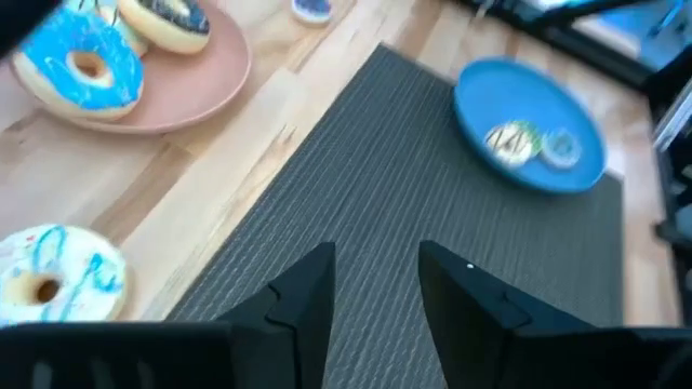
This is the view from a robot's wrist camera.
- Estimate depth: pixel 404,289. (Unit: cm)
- About 30 cm.
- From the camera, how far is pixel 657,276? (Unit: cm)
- Depth: 38 cm.
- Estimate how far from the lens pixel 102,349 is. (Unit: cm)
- Estimated at 3 cm.
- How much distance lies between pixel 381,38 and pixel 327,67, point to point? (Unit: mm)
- Close to 109 mm.
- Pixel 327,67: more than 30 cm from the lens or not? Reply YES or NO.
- YES
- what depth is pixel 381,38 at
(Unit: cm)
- 46 cm.
